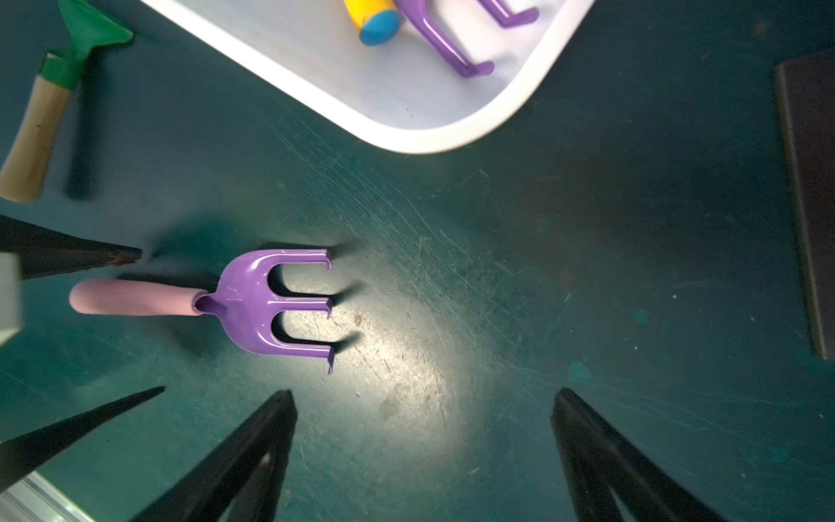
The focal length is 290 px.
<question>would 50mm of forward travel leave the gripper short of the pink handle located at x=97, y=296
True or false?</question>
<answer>True.</answer>
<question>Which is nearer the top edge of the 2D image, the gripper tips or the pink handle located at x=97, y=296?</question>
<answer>The pink handle located at x=97, y=296.</answer>
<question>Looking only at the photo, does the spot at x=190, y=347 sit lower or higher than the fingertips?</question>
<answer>Higher.</answer>
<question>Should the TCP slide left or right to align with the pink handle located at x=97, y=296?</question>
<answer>Left.</answer>
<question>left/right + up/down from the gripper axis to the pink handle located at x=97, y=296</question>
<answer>Left by 233mm and down by 35mm.</answer>
